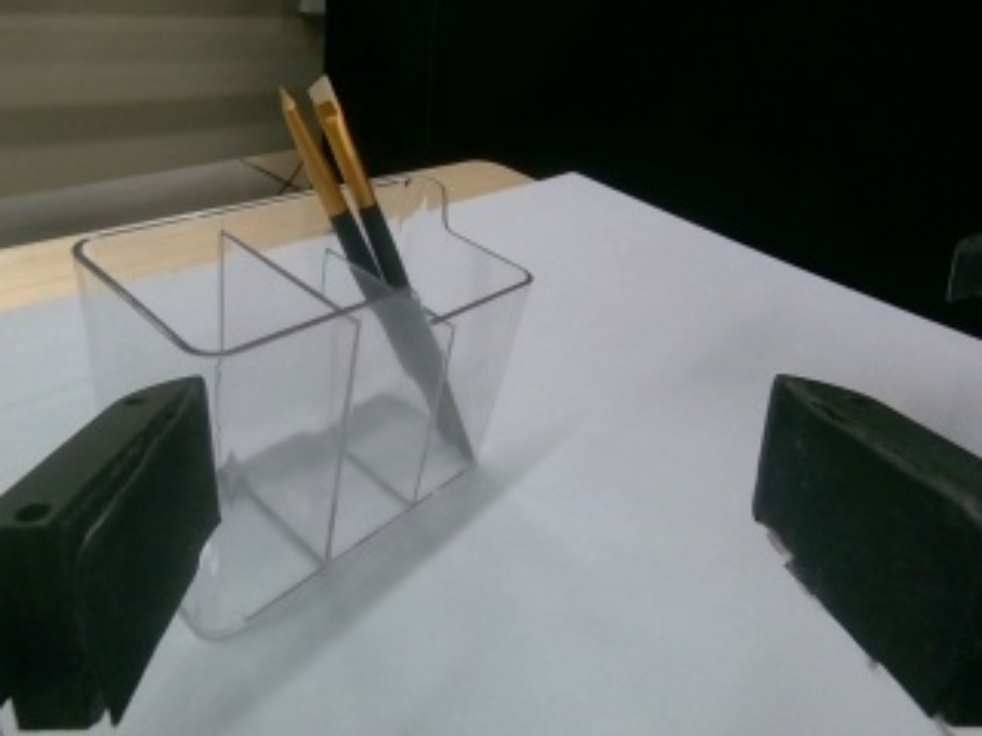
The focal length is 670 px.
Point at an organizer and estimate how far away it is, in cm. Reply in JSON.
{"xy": [351, 369], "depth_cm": 17.1}
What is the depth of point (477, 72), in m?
1.416
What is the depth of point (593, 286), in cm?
42.9
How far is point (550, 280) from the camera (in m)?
0.425
